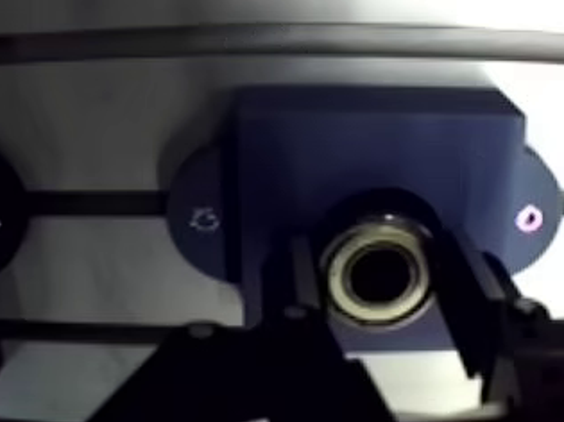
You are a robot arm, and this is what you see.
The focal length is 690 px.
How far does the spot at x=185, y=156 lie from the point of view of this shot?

7.9 inches

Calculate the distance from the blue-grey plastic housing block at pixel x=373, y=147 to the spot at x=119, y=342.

4.6 inches

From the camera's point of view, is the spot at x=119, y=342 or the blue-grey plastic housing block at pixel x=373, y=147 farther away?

the spot at x=119, y=342

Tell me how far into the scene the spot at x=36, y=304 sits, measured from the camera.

8.8 inches

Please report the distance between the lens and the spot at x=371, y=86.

7.3 inches

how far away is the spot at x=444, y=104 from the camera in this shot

6.9 inches

